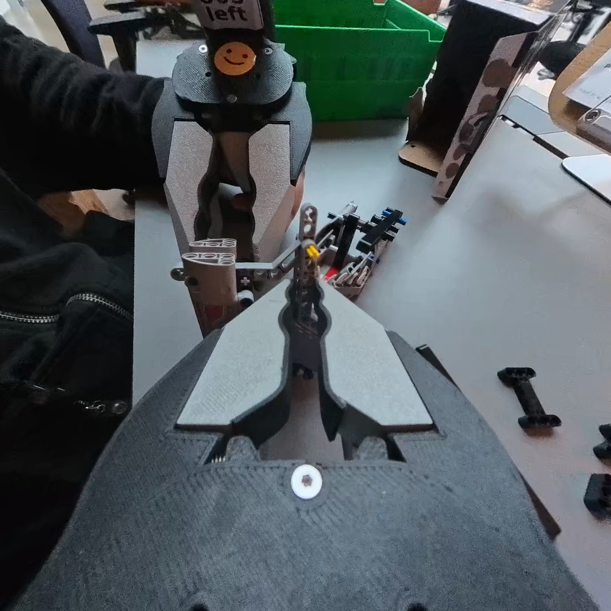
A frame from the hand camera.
deeper object, the spot at pixel (346, 79) vs the spot at pixel (403, 427) ... The spot at pixel (346, 79).
sensor-to-spot at pixel (105, 79) distance ... 10 inches.
farther from lens, the spot at pixel (229, 45) or the spot at pixel (81, 93) ... The spot at pixel (81, 93).
camera range to the spot at pixel (44, 405) ... 7 inches.
